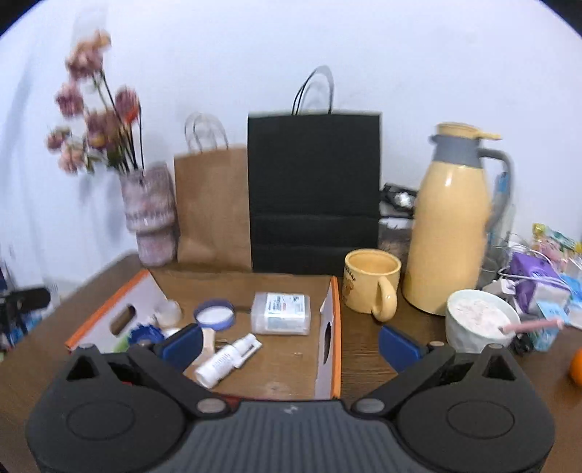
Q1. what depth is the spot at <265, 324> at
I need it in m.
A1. Its depth is about 0.368 metres.

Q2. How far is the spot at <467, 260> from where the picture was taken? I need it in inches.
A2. Its depth is about 14.2 inches.

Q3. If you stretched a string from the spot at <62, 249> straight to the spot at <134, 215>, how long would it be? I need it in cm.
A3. That's roughly 63.7 centimetres.

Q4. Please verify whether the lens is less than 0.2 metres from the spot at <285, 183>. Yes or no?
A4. No

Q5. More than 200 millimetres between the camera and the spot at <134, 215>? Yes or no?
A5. Yes

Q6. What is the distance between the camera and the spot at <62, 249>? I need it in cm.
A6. Its depth is about 81.3 centimetres.

